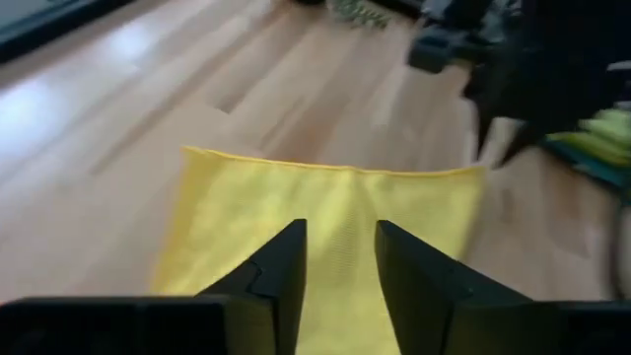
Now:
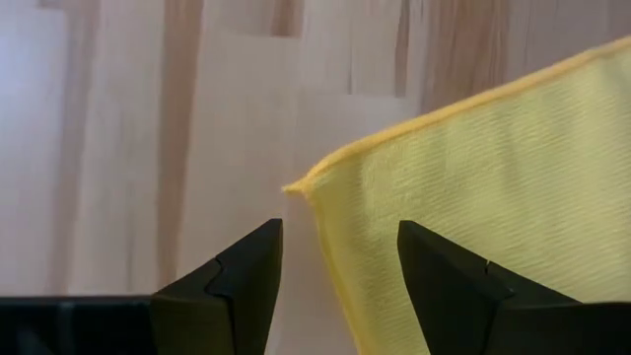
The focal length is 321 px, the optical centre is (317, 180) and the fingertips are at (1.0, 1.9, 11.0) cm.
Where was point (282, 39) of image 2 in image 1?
[222, 110]
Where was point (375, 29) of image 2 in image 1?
[263, 124]
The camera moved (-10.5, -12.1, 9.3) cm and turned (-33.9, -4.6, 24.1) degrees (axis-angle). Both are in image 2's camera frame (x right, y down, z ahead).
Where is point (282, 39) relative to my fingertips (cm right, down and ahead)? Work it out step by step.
Same point in image 1: (222, 110)
Lens distortion: small
Without the rotation = (222, 110) rotated by (33.9, 4.6, -24.1) degrees = (149, -75)
Disparity in x = 149 - 282 = -133 px
Pixels from centre = 149 - 317 = -168 px
Depth = (focal length * move right - pixels from centre * move ahead) / disparity = (321 * (-10.5) - (-168) * 9.3) / (-133) = (-3370.5 - (-1562.4)) / (-133) = -1808.1 / (-133) = 13.6 cm
Right of the camera = (x - centre x) * depth / focal length = (282 - 317) * 13.6 / 321 = -1.5 cm
Down from the camera = (y - centre y) * depth / focal length = (39 - 180) * 13.6 / 321 = -6.0 cm
Offset = (right, down, depth) - fingertips = (-1.5, -6.0, 13.6) - (1.0, 1.9, 11.0) = (-2.5, -7.9, 2.6) cm
If I closed now, would that point be between the fingertips? no
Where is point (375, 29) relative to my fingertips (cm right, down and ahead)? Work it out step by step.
Same point in image 1: (263, 124)
Lens distortion: small
Without the rotation = (263, 124) rotated by (33.9, 4.6, -24.1) degrees = (204, -81)
Disparity in x = 204 - 375 = -171 px
Pixels from centre = 204 - 317 = -113 px
Depth = (focal length * move right - pixels from centre * move ahead) / disparity = (321 * (-10.5) - (-113) * 9.3) / (-171) = (-3370.5 - (-1050.9)) / (-171) = -2319.6 / (-171) = 13.6 cm
Right of the camera = (x - centre x) * depth / focal length = (375 - 317) * 13.6 / 321 = 2.5 cm
Down from the camera = (y - centre y) * depth / focal length = (29 - 180) * 13.6 / 321 = -6.4 cm
Offset = (right, down, depth) - fingertips = (2.5, -6.4, 13.6) - (1.0, 1.9, 11.0) = (1.5, -8.3, 2.6) cm
If I closed now, would that point be between the fingertips? no
